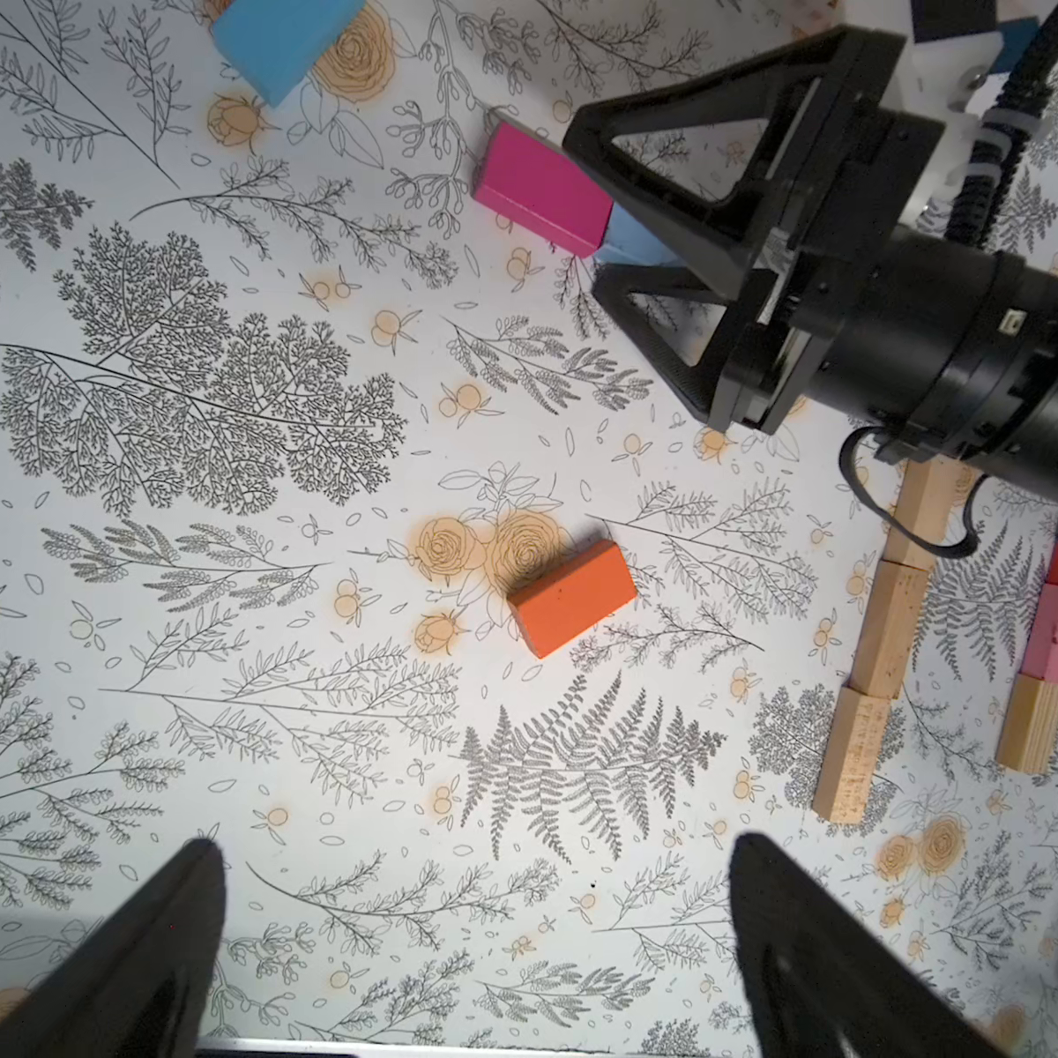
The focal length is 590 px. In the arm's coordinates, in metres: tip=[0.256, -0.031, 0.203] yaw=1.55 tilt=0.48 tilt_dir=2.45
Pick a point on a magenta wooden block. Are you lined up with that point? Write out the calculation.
Magenta wooden block: at (540, 190)
Spot straight below the gripper: (343, 601)
Error right in the picture ~ 0.086 m
Error up in the picture ~ 0.171 m
Picture right, in the arm's axes = (cos(yaw), sin(yaw)) = (cos(1.55), sin(1.55)) = (0.021, 1.000)
Picture up, in the arm's axes = (-sin(yaw), cos(yaw)) = (-1.000, 0.021)
Move = error right * picture right + error up * picture up = 0.086 * (0.021, 1.000) + 0.171 * (-1.000, 0.021) = (-0.169, 0.090) m
New position = tip + move = (0.256, -0.031) + (-0.169, 0.090) = (0.087, 0.059) m
Length of the move = sqrt((-0.169)**2 + 0.090**2) = 0.191 m
Lined up (within 0.02 m)? 0.191 >= 0.02, so no
